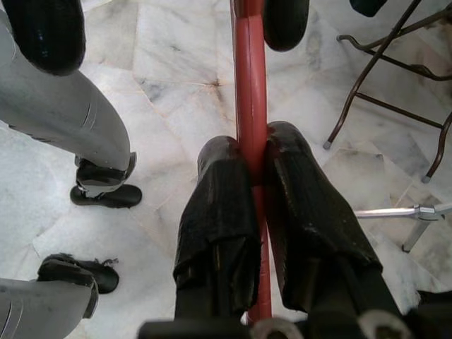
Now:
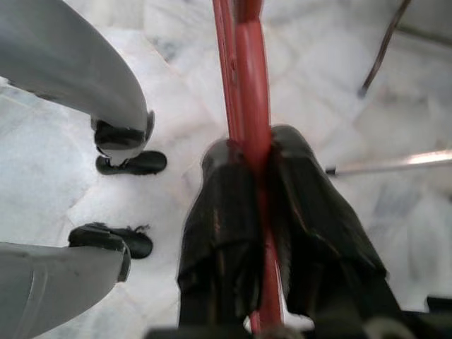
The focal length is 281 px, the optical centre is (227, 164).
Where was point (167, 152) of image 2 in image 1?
[143, 187]
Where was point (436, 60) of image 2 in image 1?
[390, 123]
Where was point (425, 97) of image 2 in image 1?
[381, 154]
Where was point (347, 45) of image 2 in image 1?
[316, 102]
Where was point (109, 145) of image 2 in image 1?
[90, 182]
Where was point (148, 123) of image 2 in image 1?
[130, 164]
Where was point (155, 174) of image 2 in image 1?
[128, 207]
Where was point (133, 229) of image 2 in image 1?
[100, 262]
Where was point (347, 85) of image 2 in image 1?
[314, 138]
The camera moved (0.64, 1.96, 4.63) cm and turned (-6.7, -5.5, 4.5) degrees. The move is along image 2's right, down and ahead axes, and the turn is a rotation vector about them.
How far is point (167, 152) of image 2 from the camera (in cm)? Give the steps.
Same point in image 1: (143, 187)
Lens distortion: small
Corrected for the turn = (143, 187) rotated by (6.7, 5.5, -4.5) degrees = (173, 159)
Shift in y = 159 - 152 = 7 px, too small to triangulate
Depth ≈ 77.0 cm
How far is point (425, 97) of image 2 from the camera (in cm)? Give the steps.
Same point in image 1: (381, 154)
Lens distortion: small
Corrected for the turn = (381, 154) rotated by (6.7, 5.5, -4.5) degrees = (418, 105)
Shift in y = 105 - 97 = 8 px, too small to triangulate
Depth ≈ 96.4 cm
